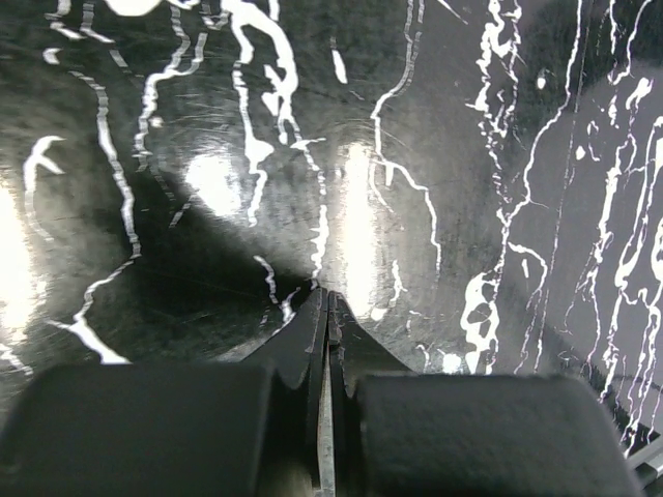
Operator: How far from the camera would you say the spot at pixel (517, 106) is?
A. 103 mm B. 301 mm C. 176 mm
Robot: C.
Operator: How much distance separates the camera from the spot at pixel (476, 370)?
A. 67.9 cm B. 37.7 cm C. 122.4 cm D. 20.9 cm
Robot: D.
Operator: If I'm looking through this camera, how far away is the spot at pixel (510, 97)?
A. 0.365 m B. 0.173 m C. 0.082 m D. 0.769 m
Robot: B.
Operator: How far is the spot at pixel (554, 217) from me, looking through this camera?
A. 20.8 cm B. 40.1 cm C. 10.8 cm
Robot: A.
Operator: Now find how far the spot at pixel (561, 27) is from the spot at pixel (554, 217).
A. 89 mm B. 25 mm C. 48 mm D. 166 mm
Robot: A.
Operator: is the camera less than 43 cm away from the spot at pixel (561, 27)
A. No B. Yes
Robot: B.
